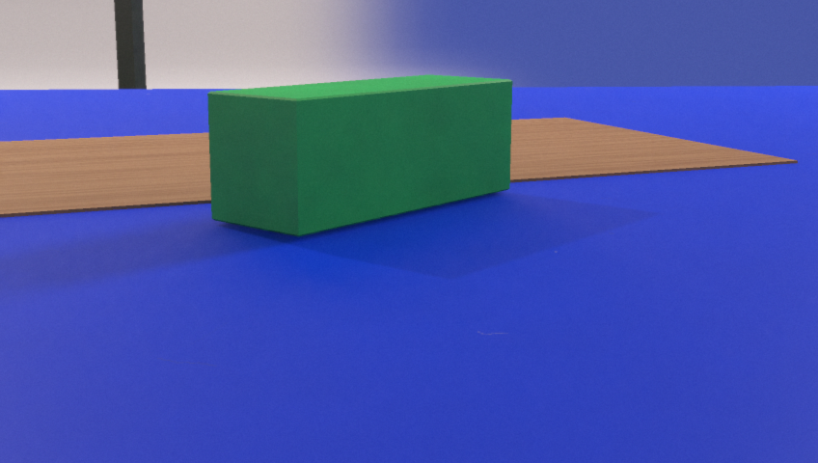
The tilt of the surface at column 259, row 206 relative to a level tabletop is 90 degrees.
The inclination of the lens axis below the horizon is 12 degrees.
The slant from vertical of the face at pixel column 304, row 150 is 0 degrees.
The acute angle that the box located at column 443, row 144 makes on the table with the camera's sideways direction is 50 degrees.
